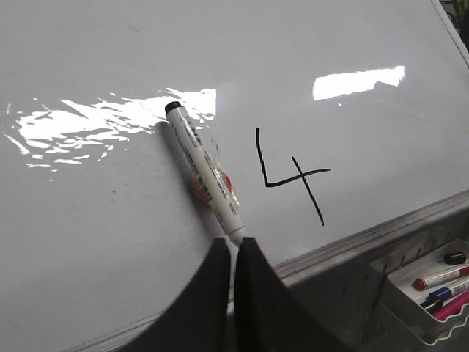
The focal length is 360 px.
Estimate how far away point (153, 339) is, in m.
0.063
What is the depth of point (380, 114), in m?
0.396
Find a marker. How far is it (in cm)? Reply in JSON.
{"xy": [214, 182], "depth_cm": 25.9}
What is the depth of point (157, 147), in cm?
26.4
